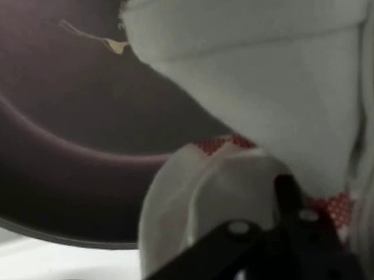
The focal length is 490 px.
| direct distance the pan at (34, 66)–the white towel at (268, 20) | 8.1 inches |
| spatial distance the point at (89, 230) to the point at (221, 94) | 8.8 inches |
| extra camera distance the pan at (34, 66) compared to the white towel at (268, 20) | 6.7 inches |
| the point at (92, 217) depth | 13.9 inches |
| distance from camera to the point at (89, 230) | 13.7 inches |
